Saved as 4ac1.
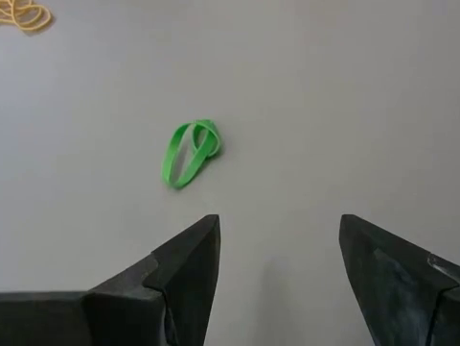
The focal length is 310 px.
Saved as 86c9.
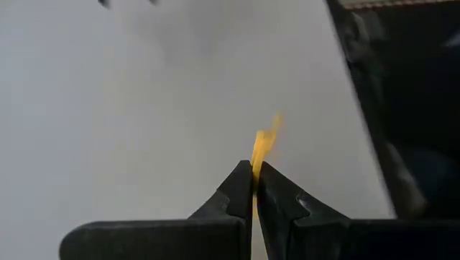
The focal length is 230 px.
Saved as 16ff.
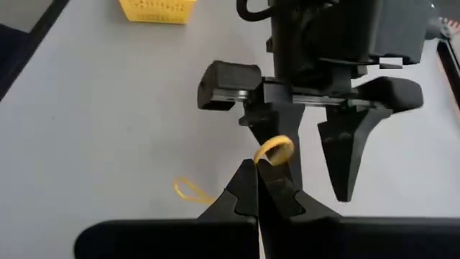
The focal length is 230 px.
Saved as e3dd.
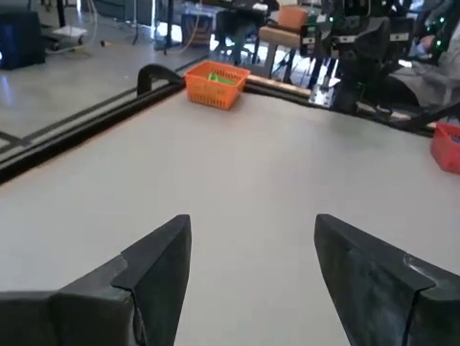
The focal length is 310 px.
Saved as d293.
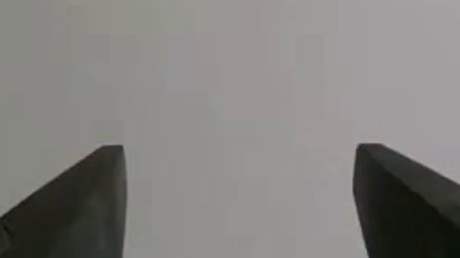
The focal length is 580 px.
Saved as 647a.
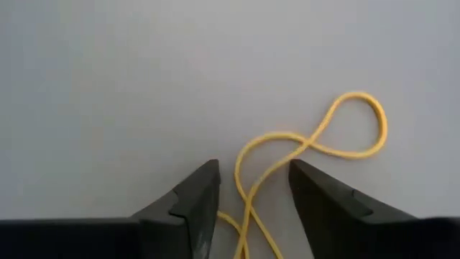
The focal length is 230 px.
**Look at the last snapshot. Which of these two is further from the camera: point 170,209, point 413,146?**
point 413,146

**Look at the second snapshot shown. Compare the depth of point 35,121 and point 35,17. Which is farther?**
point 35,17

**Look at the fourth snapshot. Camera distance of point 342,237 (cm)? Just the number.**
8.6

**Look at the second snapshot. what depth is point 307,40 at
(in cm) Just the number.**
34.0

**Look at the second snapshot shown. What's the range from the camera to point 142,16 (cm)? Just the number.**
36.6

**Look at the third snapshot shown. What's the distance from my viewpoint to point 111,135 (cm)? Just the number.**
27.3

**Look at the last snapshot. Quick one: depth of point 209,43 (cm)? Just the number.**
10.0

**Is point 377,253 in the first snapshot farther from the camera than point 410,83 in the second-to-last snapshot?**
No

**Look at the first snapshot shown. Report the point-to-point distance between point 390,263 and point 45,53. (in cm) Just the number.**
30.5

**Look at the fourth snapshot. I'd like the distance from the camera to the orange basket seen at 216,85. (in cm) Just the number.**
62.0

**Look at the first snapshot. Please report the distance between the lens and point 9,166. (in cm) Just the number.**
21.9

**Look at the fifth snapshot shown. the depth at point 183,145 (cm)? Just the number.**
22.4

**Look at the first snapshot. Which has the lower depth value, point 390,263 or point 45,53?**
point 390,263

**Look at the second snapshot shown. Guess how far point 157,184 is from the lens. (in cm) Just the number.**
27.4

